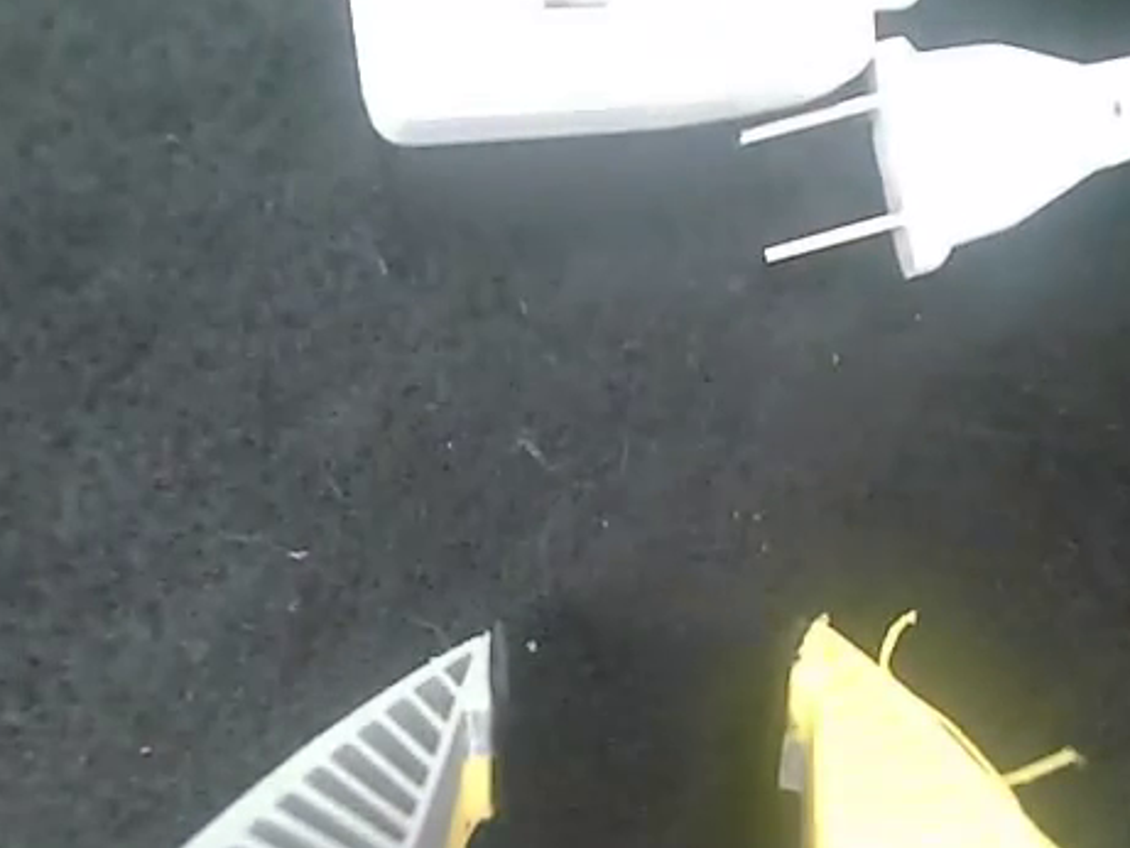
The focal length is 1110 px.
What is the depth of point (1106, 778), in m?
0.14
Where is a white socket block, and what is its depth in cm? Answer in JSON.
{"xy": [599, 28], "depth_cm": 10.1}
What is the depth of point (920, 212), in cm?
11.4
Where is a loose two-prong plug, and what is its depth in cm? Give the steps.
Position in the image: (1040, 111)
Opposite edges: (956, 48), (1036, 211)
Size in the image = sqrt((1036 - 956)^2 + (211 - 48)^2) = 182 px
Physical size ≈ 1.8 cm
Depth = focal length * physical size / size in the image = 1110 * 1.8 / 182 = 11.0 cm
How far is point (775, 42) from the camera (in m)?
0.10
